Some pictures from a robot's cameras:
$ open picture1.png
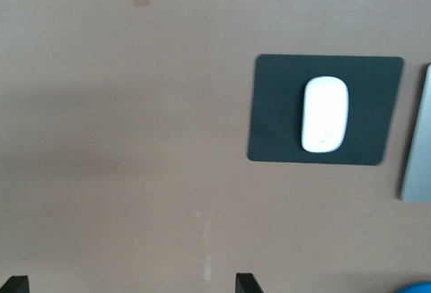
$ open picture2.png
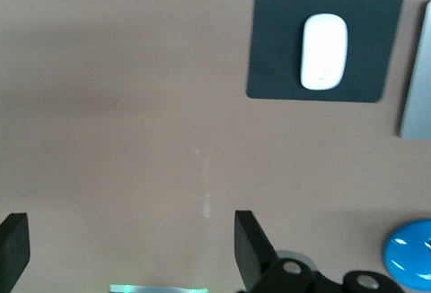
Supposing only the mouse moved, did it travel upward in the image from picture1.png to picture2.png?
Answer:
yes
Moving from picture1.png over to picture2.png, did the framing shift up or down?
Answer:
down
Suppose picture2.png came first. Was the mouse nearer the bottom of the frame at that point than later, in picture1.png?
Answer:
no
